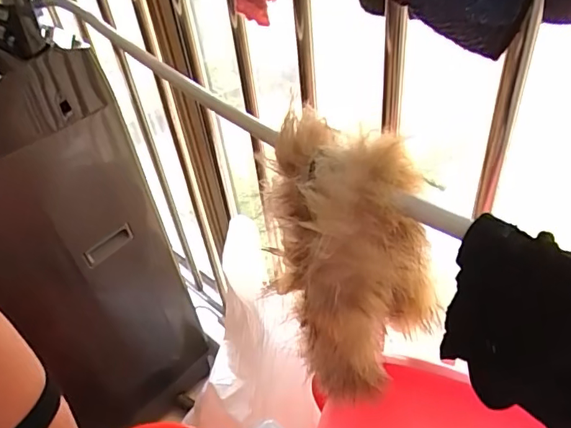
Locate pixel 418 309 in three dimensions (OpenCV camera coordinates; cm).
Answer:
(12.5, 9.0, 46.5)

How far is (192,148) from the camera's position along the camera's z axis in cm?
98.0

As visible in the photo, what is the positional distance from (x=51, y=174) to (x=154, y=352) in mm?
523

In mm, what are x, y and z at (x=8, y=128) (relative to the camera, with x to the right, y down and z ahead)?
(-763, -236, 1361)

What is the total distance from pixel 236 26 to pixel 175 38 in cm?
24.3

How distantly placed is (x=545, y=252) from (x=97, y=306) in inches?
41.53

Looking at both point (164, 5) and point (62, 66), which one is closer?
point (164, 5)

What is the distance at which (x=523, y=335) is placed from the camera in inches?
11.81

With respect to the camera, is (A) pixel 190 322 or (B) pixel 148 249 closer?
(B) pixel 148 249

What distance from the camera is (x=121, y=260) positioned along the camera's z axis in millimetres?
1117

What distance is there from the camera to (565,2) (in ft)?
1.19

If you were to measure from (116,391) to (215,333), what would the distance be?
0.27 m

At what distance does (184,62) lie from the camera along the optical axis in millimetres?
833

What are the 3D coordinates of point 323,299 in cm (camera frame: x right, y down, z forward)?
(3.3, 7.4, 43.0)

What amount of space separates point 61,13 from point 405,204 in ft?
2.57

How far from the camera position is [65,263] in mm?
1051

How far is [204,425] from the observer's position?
946 mm

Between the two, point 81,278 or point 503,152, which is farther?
point 81,278

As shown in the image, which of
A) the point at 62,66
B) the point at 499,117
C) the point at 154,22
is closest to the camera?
the point at 499,117

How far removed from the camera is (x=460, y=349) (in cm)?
36.0

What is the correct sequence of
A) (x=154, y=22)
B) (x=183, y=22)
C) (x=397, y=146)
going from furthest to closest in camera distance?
(x=154, y=22) > (x=183, y=22) > (x=397, y=146)

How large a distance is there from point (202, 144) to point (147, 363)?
0.59m

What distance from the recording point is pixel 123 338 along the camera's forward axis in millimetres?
1178
